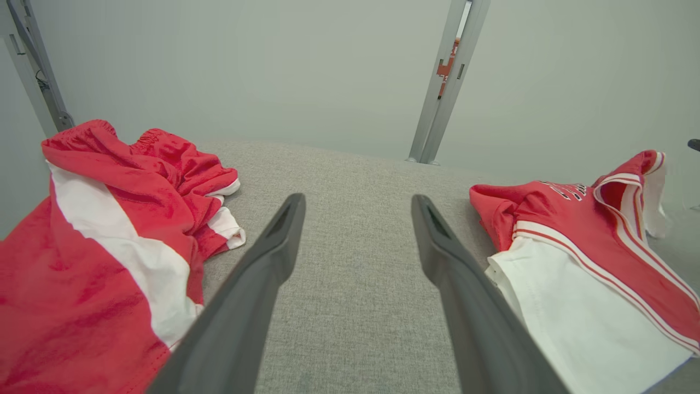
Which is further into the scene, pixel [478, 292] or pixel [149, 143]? Looking at pixel [478, 292] and pixel [149, 143], the one further back is pixel [149, 143].
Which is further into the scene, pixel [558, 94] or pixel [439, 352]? Looking at pixel [558, 94] and pixel [439, 352], the one further back is pixel [558, 94].
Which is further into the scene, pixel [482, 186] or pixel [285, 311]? Looking at pixel [482, 186] and pixel [285, 311], the one further back is pixel [482, 186].
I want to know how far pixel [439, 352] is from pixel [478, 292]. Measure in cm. A straight line from pixel [439, 352] to pixel [478, 292] would be 14.9cm long.
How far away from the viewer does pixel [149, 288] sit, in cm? The z-distance from the camera to pixel [149, 288] is 16.4cm.
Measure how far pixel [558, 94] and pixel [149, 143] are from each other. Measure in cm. distance from pixel [558, 94] to pixel [149, 143] is roughly 84.2cm
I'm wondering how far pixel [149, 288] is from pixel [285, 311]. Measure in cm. The direct distance between pixel [285, 311] and pixel [149, 288] works out to 8.8cm.
